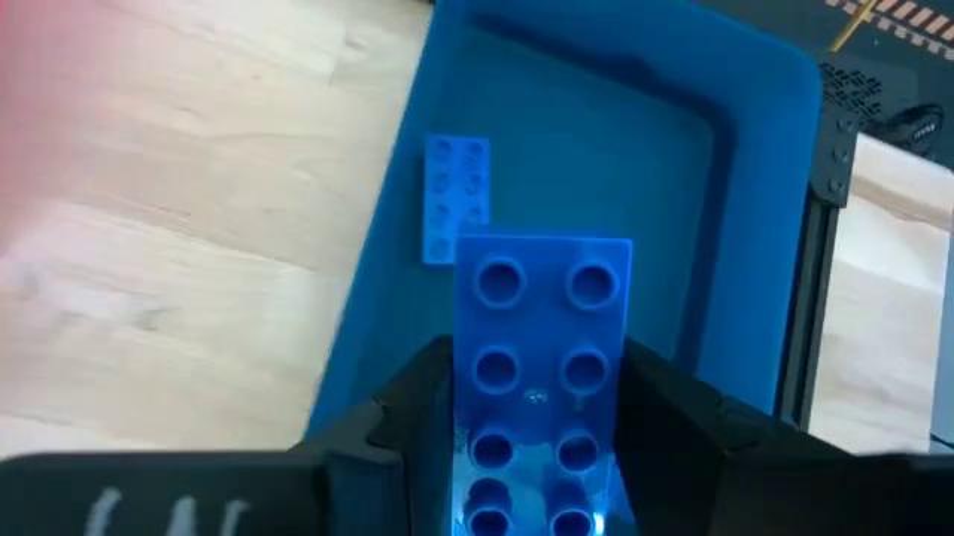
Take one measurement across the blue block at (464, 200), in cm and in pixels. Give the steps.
Physical size ≈ 3.0 cm
Edges: (424, 199), (488, 201)
Size in the image = √((488 - 424)² + (201 - 199)²) = 64 px
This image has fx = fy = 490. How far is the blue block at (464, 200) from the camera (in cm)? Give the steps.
Distance = focal length × physical size / size in the image = 490 × 3.0 / 64 = 23.0 cm
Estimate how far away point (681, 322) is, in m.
0.26
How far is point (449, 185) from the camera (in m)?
0.23
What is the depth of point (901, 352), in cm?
29.6
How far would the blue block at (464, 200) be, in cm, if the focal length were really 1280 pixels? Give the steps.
Distance = focal length × physical size / size in the image = 1280 × 3.0 / 64 = 60.0 cm
